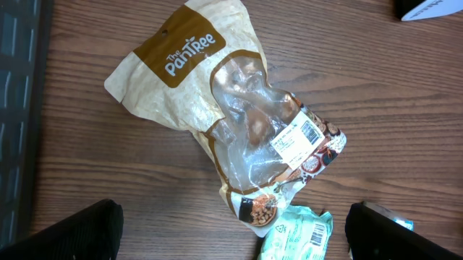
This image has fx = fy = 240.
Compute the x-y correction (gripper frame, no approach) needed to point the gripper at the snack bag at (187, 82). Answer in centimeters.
left 3.8cm, up 2.1cm

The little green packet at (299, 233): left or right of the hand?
right

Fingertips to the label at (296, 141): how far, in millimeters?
154mm

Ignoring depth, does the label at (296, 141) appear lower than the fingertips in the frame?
no

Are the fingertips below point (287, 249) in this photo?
no

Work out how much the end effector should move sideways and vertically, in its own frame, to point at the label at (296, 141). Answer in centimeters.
right 6.5cm, down 4.0cm

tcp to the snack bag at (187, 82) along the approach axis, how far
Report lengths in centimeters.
12.6cm

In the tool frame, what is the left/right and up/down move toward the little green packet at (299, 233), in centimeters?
right 7.5cm, down 14.4cm

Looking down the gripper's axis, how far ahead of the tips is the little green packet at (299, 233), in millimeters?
111mm

